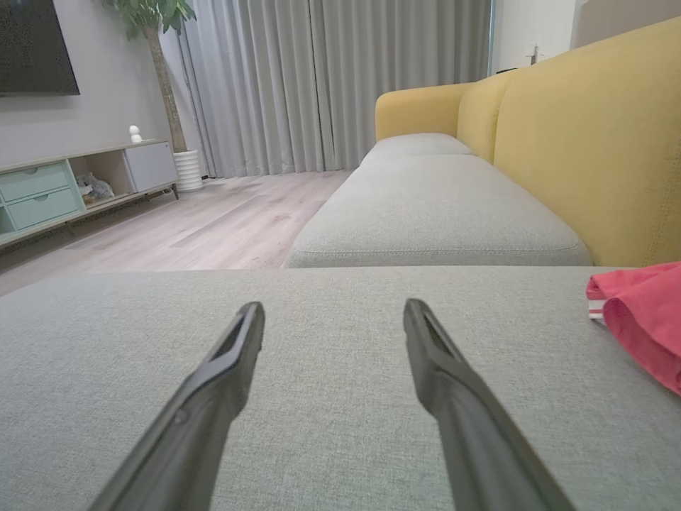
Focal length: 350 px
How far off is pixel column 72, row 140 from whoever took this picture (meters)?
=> Pixel column 72, row 140 sits about 2.300 meters away.
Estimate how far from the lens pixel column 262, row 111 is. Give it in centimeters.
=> I'd say 352.2 centimeters.
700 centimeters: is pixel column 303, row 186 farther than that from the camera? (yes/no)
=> No
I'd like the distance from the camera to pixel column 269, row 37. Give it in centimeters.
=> Around 328.0 centimeters.
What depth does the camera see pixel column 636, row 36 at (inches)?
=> About 23.7 inches.
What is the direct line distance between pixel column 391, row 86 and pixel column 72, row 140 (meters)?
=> Roughly 2.539 meters in a straight line.
